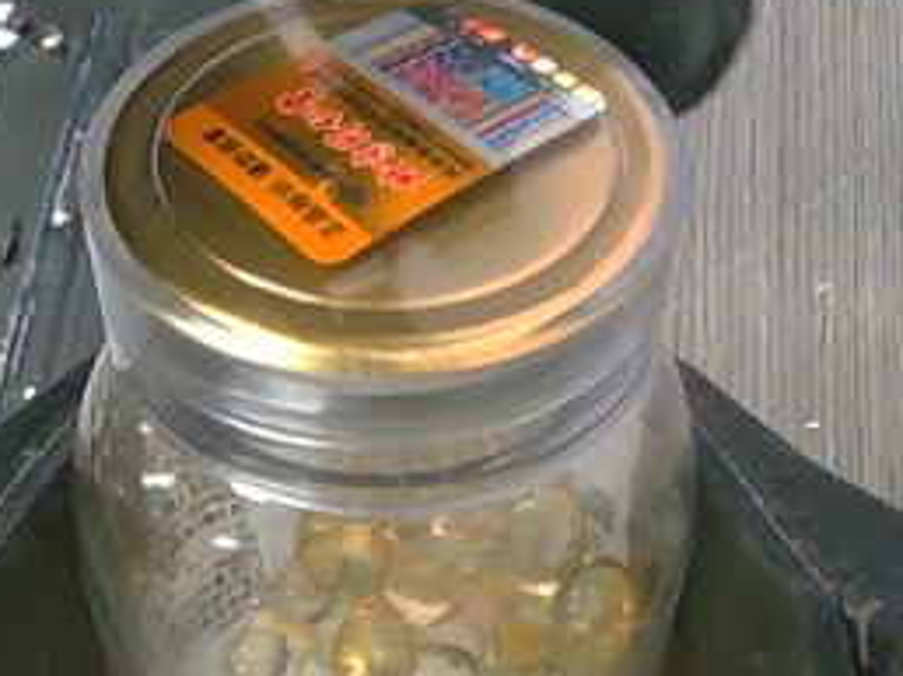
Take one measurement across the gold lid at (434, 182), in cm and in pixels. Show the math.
Real span ≈ 3.8 cm
Edges: (85, 182), (670, 182)
Span in pixels = 670 − 85 = 585 px
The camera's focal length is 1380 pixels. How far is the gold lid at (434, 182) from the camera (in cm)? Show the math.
Distance = focal length × real span / span in pixels = 1380 × 3.8 / 585 = 9.0 cm
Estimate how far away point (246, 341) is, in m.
0.08
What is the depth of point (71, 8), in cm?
47.6
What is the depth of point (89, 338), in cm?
41.0
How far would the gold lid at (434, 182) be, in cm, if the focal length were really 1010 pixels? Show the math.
Distance = focal length × real span / span in pixels = 1010 × 3.8 / 585 = 6.6 cm
